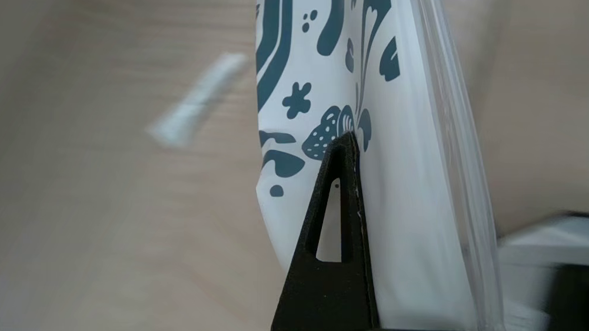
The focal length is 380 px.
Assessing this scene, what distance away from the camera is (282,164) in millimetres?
162

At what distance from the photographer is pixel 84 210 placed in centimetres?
26.3

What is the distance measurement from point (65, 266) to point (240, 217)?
12.0 centimetres

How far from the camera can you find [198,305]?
0.207 metres

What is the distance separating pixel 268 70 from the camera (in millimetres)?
185

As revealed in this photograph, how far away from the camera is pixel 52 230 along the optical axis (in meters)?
0.264

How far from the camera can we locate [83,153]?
0.284 metres

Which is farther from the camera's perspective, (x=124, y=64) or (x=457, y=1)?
(x=124, y=64)

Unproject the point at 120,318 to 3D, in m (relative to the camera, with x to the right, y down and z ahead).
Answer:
(-0.095, 0.085, 0.219)

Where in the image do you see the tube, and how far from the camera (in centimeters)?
(196,104), 26.2 centimeters

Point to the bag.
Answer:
[393, 189]

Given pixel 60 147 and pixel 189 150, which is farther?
pixel 60 147

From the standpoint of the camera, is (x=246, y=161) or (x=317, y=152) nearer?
(x=317, y=152)

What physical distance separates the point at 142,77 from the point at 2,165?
0.413 feet

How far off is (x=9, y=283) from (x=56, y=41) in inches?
8.13

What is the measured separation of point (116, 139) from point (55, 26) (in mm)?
160

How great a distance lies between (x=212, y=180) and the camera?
9.25 inches

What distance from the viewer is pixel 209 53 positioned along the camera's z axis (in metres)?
0.277

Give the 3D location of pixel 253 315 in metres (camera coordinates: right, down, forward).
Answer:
(-0.020, 0.075, 0.194)
